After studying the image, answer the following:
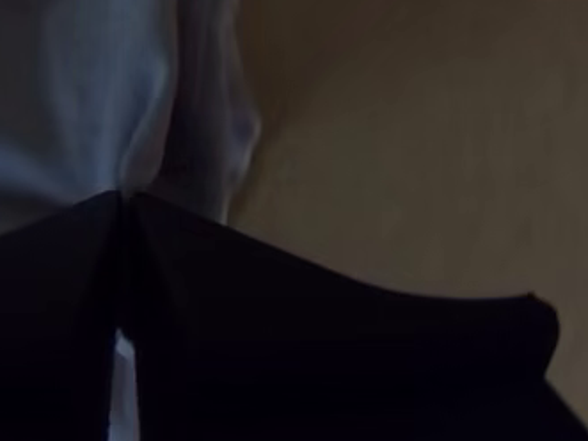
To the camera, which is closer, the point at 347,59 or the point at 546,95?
the point at 347,59

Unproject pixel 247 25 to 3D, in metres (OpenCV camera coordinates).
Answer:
(-0.015, -0.066, 0.200)

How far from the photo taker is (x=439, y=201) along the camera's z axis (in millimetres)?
221

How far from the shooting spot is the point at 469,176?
223mm

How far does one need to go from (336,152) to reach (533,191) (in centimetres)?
8.5

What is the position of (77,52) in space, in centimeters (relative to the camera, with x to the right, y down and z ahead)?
(-6.2, -4.8, 16.3)

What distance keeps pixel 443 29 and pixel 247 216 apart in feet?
0.324

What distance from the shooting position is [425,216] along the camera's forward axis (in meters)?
0.221

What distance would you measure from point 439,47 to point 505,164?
0.170 feet

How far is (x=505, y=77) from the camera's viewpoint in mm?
224

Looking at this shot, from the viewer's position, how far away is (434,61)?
0.216 m

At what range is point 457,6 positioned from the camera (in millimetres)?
217

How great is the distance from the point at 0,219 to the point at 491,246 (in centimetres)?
17.3

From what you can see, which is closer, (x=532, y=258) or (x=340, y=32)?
(x=340, y=32)

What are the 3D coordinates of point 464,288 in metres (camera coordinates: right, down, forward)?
(0.065, 0.029, 0.228)

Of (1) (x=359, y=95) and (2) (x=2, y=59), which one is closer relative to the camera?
(2) (x=2, y=59)

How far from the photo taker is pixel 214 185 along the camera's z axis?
0.618 ft

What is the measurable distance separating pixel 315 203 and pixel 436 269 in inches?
2.12

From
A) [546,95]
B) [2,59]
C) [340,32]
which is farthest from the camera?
[546,95]

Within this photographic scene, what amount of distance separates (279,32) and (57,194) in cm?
9.2

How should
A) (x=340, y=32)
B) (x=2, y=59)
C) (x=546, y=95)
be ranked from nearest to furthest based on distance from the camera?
(x=2, y=59) < (x=340, y=32) < (x=546, y=95)

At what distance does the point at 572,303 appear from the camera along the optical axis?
24.1cm

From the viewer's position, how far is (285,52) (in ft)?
0.668
